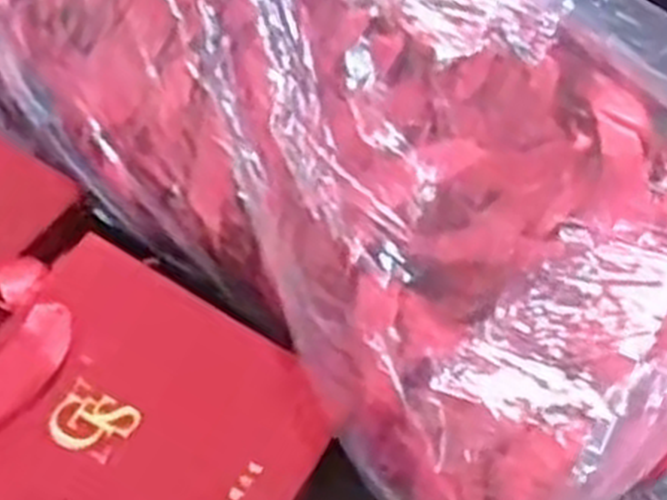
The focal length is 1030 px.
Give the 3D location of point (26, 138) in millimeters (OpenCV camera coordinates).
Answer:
(-159, -60, 620)

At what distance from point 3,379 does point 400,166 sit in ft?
0.602

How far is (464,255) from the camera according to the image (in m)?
0.483

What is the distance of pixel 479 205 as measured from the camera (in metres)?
0.486

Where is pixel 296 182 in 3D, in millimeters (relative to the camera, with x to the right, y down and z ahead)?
(-14, -30, 475)

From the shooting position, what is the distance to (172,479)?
18.19 inches

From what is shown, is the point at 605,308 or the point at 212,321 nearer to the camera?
the point at 605,308

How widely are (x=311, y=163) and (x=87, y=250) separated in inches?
4.12

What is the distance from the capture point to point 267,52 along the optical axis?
1.678ft

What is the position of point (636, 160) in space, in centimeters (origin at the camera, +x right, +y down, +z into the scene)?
(15.6, -4.7, 51.6)

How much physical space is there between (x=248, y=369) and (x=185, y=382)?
2.6cm

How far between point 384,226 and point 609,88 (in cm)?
18.3

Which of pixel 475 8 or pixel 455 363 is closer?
pixel 455 363

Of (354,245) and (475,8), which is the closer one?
(354,245)

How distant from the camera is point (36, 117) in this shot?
2.000 feet

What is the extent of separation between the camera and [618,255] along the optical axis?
1.541 feet

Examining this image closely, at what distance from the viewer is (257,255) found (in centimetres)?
50.4

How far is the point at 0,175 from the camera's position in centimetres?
59.6

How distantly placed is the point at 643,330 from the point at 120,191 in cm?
28.7

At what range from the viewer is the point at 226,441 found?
1.537ft

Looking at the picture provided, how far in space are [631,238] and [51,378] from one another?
26.0 centimetres
